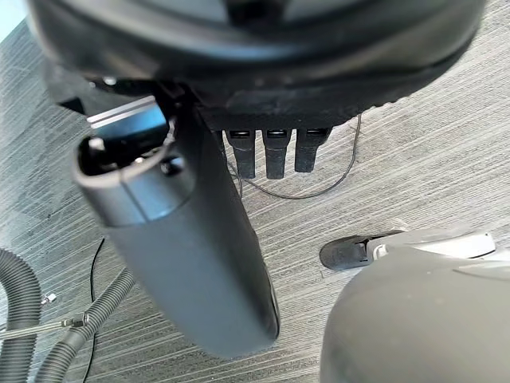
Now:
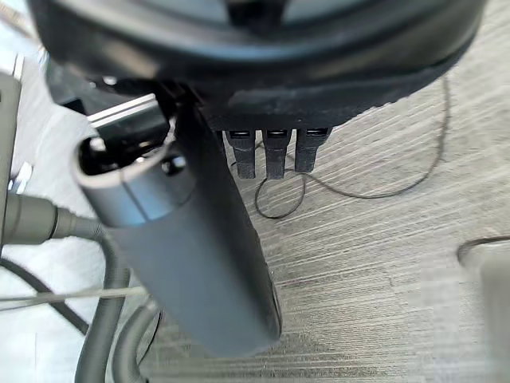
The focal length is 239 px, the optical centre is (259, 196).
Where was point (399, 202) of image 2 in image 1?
[325, 200]
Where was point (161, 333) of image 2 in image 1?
[97, 363]
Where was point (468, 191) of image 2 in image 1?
[379, 188]
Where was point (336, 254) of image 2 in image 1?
[274, 253]
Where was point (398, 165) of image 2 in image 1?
[322, 167]
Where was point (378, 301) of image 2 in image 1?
[313, 293]
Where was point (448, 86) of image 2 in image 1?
hidden
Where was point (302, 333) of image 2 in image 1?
hidden
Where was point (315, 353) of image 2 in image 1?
[260, 354]
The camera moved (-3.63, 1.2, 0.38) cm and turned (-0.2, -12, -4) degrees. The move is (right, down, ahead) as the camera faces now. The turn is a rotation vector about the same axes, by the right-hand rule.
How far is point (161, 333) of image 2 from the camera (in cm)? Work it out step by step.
Same point in image 1: (97, 363)
Lens distortion: small
Without the rotation = (97, 363) rotated by (0.2, 12, 4) degrees = (153, 335)
Shift in x = 153 − 161 = -8 px, too small to triangulate
Depth by eye ≈ 85.5 cm
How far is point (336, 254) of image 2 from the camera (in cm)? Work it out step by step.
Same point in image 1: (274, 253)
Lens distortion: small
Without the rotation = (274, 253) rotated by (0.2, 12, 4) degrees = (321, 257)
Shift in x = 321 − 336 = -15 px
Pixels from centre = 321 − 259 = 62 px
Depth = (focal length × move right − pixels from centre × move ahead) / shift = (239 × (-3.63) − 62 × 0.38) / (-15) = (-867.57 − 23.56) / (-15) = -891.13 / (-15) = 59.4 cm
